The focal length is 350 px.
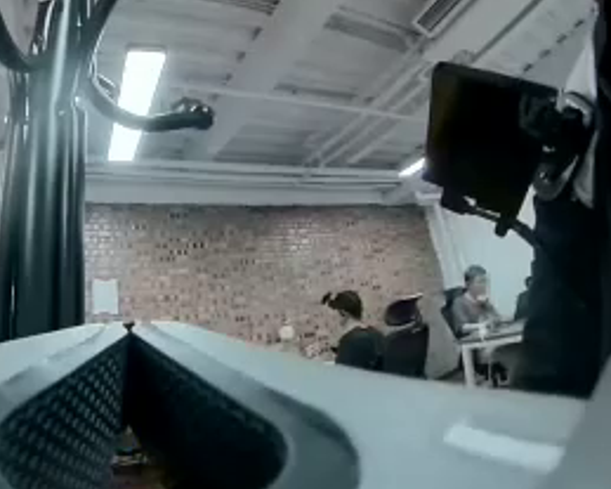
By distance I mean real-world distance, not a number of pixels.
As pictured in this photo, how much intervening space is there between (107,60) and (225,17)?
90.6 cm

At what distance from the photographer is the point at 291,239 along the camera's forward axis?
4162mm

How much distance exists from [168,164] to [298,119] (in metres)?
1.34

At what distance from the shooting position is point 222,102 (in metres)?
2.79

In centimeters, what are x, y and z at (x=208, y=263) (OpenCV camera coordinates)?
(-91.9, 20.5, 350.5)

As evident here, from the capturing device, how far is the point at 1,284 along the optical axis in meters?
0.15

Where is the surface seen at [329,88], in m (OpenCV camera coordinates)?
(0.283, -1.375, 3.196)

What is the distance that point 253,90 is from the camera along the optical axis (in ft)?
8.08

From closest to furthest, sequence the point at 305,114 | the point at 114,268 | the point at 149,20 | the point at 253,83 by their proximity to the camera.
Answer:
the point at 149,20, the point at 253,83, the point at 114,268, the point at 305,114

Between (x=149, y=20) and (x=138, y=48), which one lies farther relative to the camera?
(x=149, y=20)

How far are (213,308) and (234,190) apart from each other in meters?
1.28

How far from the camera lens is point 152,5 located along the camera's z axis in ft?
5.57

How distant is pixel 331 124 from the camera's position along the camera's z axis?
3.67m

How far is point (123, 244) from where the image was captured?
3.03m

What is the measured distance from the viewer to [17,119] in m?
0.16

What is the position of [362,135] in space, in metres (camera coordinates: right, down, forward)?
(0.604, -1.052, 3.691)

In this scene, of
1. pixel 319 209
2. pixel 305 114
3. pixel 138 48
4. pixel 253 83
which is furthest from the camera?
pixel 319 209

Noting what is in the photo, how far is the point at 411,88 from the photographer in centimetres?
293.5

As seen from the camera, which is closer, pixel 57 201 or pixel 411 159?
pixel 57 201

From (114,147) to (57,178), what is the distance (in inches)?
91.33

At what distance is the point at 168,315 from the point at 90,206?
4.159 ft

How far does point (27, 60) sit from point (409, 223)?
5.50 meters

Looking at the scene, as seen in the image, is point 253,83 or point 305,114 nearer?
point 253,83
